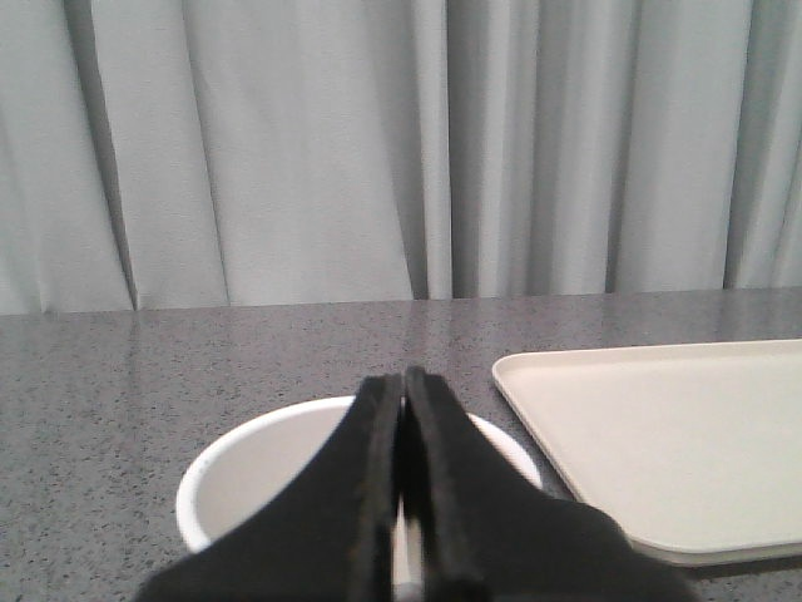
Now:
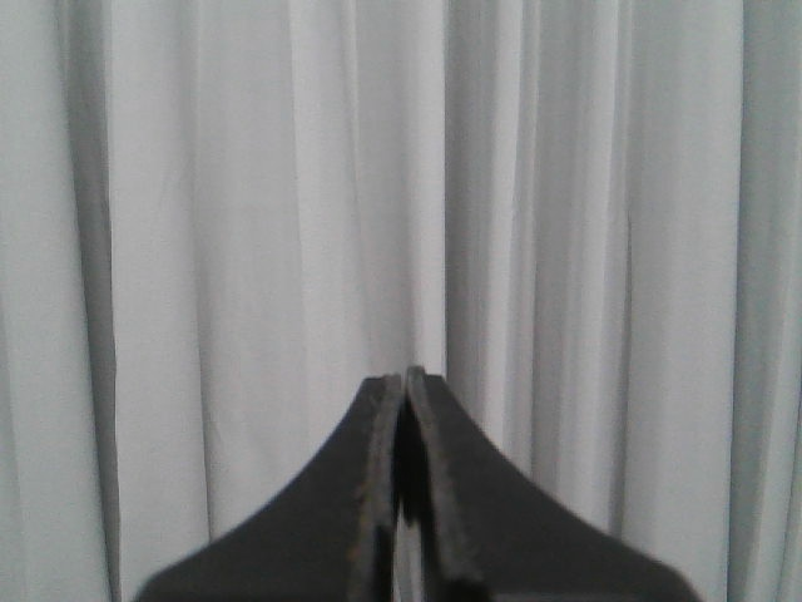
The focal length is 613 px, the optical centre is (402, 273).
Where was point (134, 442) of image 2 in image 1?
[119, 77]
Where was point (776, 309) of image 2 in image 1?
out of view
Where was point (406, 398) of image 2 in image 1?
on the gripper
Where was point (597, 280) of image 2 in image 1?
out of view
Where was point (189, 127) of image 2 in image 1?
out of view
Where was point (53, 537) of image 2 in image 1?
[49, 183]
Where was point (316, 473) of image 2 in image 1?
on the gripper
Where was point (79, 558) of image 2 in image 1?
[80, 206]
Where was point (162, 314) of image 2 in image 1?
out of view
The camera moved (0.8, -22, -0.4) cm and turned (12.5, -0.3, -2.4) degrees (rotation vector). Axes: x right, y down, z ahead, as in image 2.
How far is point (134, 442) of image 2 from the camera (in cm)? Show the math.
Match in image 1: (119, 77)
Lens distortion: small
With the camera's turn undone = (119, 77) rotated by (-12.5, 0.3, 2.4) degrees = (141, 206)
Parallax in y = 206 - 442 = -236 px
Pixels from centre = 206 - 273 = -67 px
Depth = (focal length * move down - pixels from centre * move ahead) / parallax = (613 * (-22) - (-67) * (-0.4)) / (-236) = (-13486 - 26.8) / (-236) = -13512.8 / (-236) = 57.3 cm
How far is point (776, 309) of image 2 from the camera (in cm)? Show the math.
Match in image 1: out of view, so can't triangulate
Depth ~ 67.9 cm
